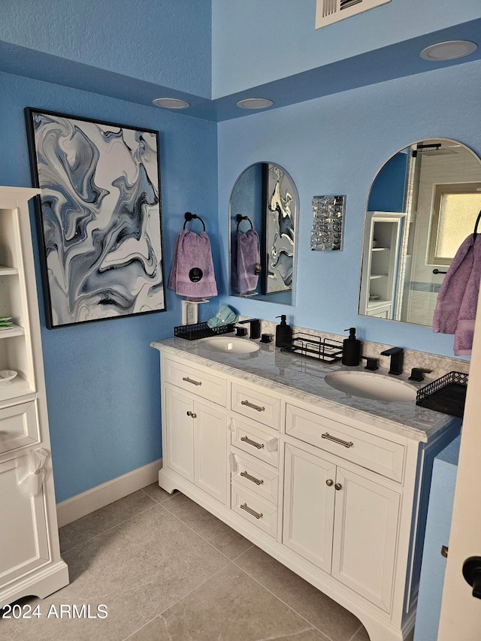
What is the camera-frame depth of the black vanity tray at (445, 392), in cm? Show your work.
Opposite edges: (416, 395), (466, 395)
Physical size across the line of sight ≈ 19.7 cm
Size in the image = 466 - 416 = 50 px
Focal length ≈ 450 px
Distance from the camera = focal length × physical size / size in the image = 450 × 19.7 / 50 = 177.3 cm
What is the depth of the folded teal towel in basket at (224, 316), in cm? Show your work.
Opposite edges: (231, 307), (212, 329)
Physical size across the line of sight ≈ 18.2 cm
Size in the image = √((231 - 212)² + (329 - 307)²) = 29 px
Distance from the camera = focal length × physical size / size in the image = 450 × 18.2 / 29 = 282.4 cm
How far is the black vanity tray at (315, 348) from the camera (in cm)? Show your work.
Opposite edges: (285, 345), (341, 360)
Physical size across the line of sight ≈ 31.2 cm
Size in the image = √((341 - 285)² + (360 - 345)²) = 58 px
Distance from the camera = focal length × physical size / size in the image = 450 × 31.2 / 58 = 242.1 cm
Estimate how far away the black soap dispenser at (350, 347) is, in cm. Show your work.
Opposite edges: (353, 327), (350, 366)
Physical size across the line of sight ≈ 19.3 cm
Size in the image = √((353 - 350)² + (366 - 327)²) = 39 px
Distance from the camera = focal length × physical size / size in the image = 450 × 19.3 / 39 = 222.7 cm
